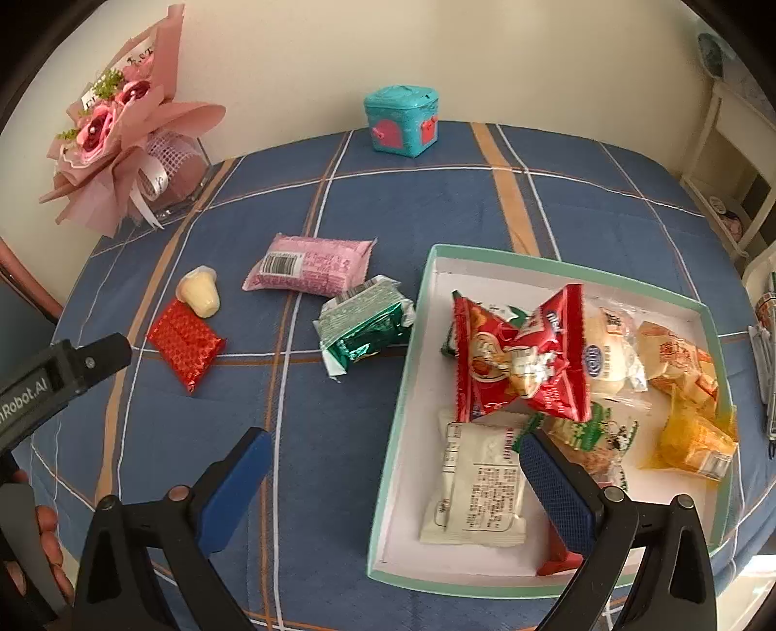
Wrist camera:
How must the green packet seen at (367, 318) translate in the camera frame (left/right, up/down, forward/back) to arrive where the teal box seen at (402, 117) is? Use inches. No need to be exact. right 1, up 10 and forward 4
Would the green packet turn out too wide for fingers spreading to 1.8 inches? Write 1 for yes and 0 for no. 1
